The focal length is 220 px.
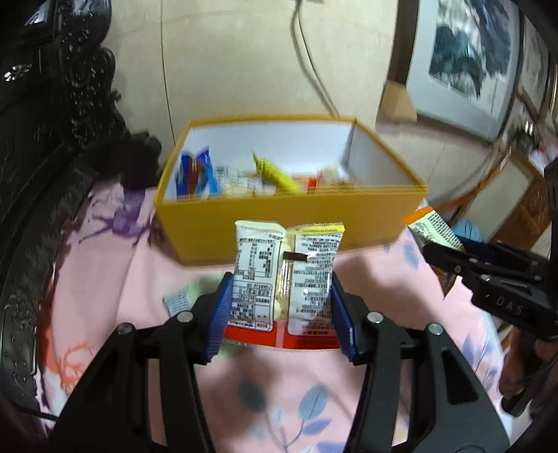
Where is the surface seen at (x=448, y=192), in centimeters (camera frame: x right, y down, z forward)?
(74.1, -13.0, 71.0)

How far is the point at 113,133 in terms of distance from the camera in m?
0.28

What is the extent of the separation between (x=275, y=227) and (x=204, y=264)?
17.9 cm

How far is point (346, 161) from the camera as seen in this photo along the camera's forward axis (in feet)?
1.48

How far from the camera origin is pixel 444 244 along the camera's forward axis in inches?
5.84

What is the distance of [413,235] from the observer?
157 mm

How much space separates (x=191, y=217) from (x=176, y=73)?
1.032 feet

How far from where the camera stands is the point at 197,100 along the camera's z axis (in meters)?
0.35

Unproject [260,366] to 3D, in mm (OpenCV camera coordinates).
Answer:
(-19, 153, 189)

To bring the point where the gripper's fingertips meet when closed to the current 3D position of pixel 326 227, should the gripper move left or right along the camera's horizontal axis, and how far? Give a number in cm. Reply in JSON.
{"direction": "right", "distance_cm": 2.8}

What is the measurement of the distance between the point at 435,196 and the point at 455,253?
2.592ft

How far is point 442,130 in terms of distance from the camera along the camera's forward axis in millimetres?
480

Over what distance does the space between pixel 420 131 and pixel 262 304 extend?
2.099 ft

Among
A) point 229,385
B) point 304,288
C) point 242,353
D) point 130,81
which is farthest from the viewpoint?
point 130,81

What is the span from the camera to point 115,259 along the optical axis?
0.853 ft

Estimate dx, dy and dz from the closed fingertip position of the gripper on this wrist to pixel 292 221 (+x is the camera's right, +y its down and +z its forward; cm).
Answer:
(1.5, -3.5, 9.5)

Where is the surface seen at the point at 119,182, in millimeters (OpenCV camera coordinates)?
(-355, -88, 377)

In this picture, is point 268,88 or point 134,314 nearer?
point 134,314

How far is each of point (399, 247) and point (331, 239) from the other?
0.26 metres

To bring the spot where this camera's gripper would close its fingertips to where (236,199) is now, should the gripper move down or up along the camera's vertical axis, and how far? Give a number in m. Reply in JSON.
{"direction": "up", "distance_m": 0.055}

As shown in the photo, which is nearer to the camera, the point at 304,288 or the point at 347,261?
the point at 304,288

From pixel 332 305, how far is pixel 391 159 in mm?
284

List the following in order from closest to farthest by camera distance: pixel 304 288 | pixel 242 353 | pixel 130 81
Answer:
pixel 304 288, pixel 242 353, pixel 130 81

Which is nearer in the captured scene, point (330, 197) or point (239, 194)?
point (330, 197)

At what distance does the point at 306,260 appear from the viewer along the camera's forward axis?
0.368ft

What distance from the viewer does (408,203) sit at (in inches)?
9.32

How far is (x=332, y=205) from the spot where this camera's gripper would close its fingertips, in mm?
115
